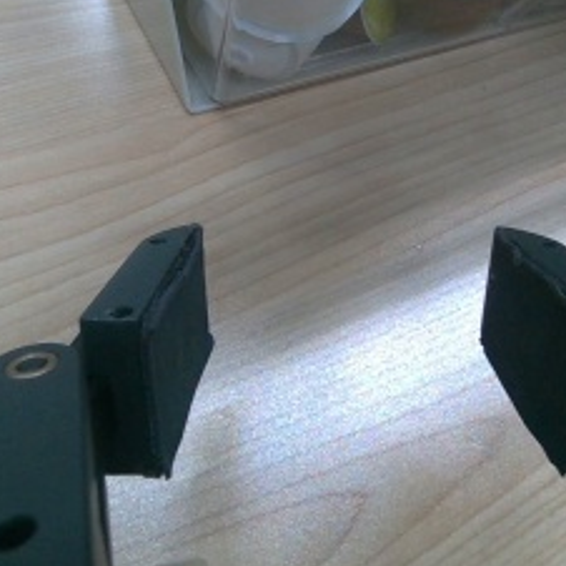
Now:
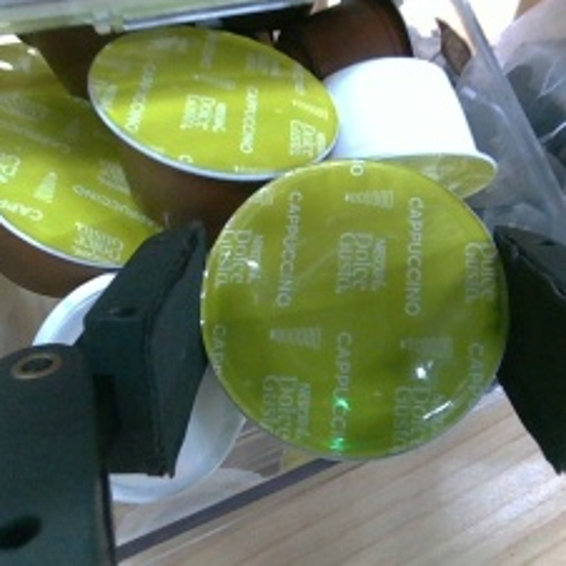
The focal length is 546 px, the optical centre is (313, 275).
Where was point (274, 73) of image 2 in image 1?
out of view
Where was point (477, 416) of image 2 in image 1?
[533, 70]
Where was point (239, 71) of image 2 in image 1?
out of view
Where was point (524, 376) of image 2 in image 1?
on the gripper
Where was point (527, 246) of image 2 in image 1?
on the gripper
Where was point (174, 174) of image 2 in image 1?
out of view
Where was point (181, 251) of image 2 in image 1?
on the gripper
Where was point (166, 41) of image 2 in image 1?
out of view
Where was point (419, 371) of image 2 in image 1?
out of view
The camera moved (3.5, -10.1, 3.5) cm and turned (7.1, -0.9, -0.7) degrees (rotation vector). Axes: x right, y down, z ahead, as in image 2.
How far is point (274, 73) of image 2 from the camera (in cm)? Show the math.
Same point in image 1: out of view, so can't triangulate
Depth by eye ≈ 12.5 cm
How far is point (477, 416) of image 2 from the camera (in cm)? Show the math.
Same point in image 1: (533, 70)
Lens distortion: small
With the camera's turn undone = (533, 70) rotated by (-7.1, 0.9, 0.7) degrees = (537, 146)
Parallax in y = 146 − 416 = -270 px
Pixels from centre = 146 − 275 = -129 px
Depth = (focal length × move down − pixels from centre × move ahead) / parallax = (546 × (-10.1) − (-129) × 3.5) / (-270) = (-5514.6 − (-451.5)) / (-270) = -5063.1 / (-270) = 18.8 cm
